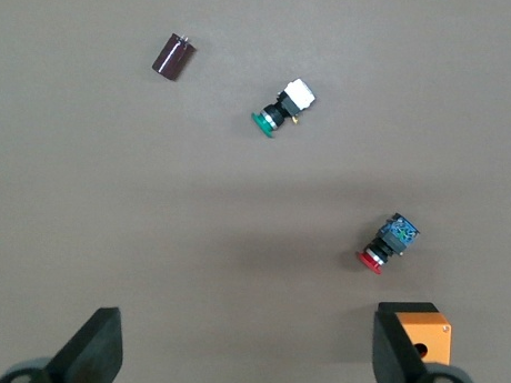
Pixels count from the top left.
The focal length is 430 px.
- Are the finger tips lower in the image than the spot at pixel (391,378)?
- no
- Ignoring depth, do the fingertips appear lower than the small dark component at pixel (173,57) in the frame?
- yes
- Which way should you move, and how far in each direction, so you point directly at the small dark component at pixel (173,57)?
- 11.5 cm left; 14.7 cm up
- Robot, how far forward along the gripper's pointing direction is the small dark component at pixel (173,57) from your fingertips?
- 38.3 cm
